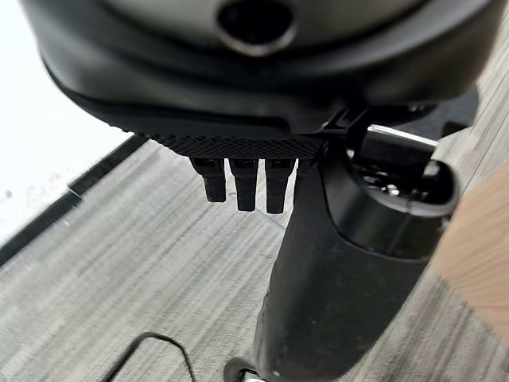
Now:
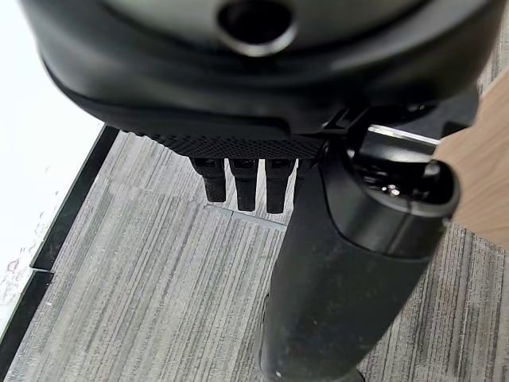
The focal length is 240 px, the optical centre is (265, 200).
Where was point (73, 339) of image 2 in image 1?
[72, 260]
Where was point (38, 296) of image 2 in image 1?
[60, 213]
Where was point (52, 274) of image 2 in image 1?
[80, 200]
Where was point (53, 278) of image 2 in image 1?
[80, 204]
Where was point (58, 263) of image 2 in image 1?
[90, 193]
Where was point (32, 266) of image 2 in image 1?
[70, 186]
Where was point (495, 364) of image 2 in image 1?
out of view
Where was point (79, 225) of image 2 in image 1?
[121, 170]
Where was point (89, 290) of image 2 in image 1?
[104, 224]
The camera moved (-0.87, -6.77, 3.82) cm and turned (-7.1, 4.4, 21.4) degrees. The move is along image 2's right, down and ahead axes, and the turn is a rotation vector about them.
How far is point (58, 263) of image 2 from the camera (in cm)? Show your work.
Match in image 1: (90, 193)
Lens distortion: small
Corrected for the turn = (90, 193) rotated by (7.1, -4.4, -21.4) degrees = (66, 234)
Parallax in y = 234 − 263 = -29 px
Pixels from centre = 234 − 200 = 34 px
Depth = (focal length × move down − pixels from centre × move ahead) ÷ parallax = (240 × (-6.77) − 34 × 3.82) ÷ (-29) = (-1624.8 − 129.88) ÷ (-29) = -1754.68 ÷ (-29) = 60.5 cm
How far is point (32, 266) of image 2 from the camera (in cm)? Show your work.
Match in image 1: (70, 186)
Lens distortion: small
Corrected for the turn = (70, 186) rotated by (7.1, -4.4, -21.4) degrees = (42, 235)
Parallax in y = 235 − 266 = -31 px
Pixels from centre = 235 − 200 = 35 px
Depth = (focal length × move down − pixels from centre × move ahead) ÷ parallax = (240 × (-6.77) − 35 × 3.82) ÷ (-31) = (-1624.8 − 133.7) ÷ (-31) = -1758.5 ÷ (-31) = 56.7 cm
